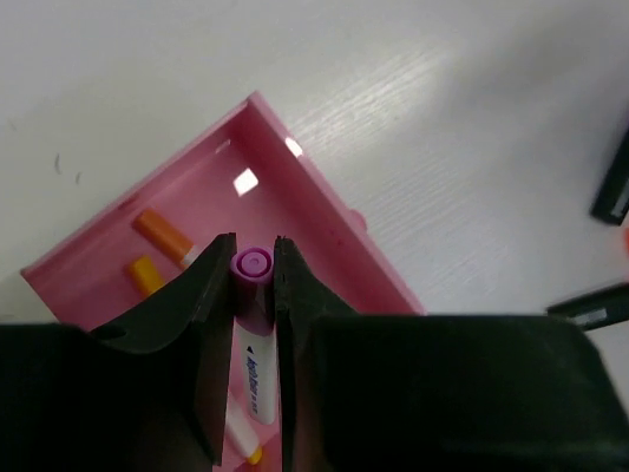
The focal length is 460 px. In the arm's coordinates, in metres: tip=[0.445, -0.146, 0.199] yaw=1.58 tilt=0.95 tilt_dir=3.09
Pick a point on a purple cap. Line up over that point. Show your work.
Purple cap: at (251, 266)
Where the gripper would land: (252, 246)
Offset right in the picture ≈ -0.001 m
Offset up in the picture ≈ -0.004 m
Picture right, in the arm's axes = (cos(yaw), sin(yaw)) = (cos(1.58), sin(1.58)) = (-0.009, 1.000)
Picture up, in the arm's axes = (-sin(yaw), cos(yaw)) = (-1.000, -0.009)
Move = offset right × picture right + offset up × picture up = -0.001 × (-0.009, 1.000) + (-0.004) × (-1.000, -0.009) = (0.004, -0.001) m
New position = tip + move = (0.445, -0.146) + (0.004, -0.001) = (0.449, -0.147) m
Length of the move = √(0.004² + (-0.001)²) = 0.004 m
Lined up before the move (within 0.02 m)? 0.004 < 0.02, so yes
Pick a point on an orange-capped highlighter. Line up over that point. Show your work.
Orange-capped highlighter: at (152, 224)
Where the gripper would land: (252, 246)
Offset right in the picture ≈ -0.045 m
Offset up in the picture ≈ 0.006 m
Picture right, in the arm's axes = (cos(yaw), sin(yaw)) = (cos(1.58), sin(1.58)) = (-0.009, 1.000)
Picture up, in the arm's axes = (-sin(yaw), cos(yaw)) = (-1.000, -0.009)
Move = offset right × picture right + offset up × picture up = -0.045 × (-0.009, 1.000) + 0.006 × (-1.000, -0.009) = (-0.006, -0.045) m
New position = tip + move = (0.445, -0.146) + (-0.006, -0.045) = (0.439, -0.191) m
Length of the move = √((-0.006)² + (-0.045)²) = 0.045 m
Lined up before the move (within 0.02 m)? 0.045 ≥ 0.02, so no
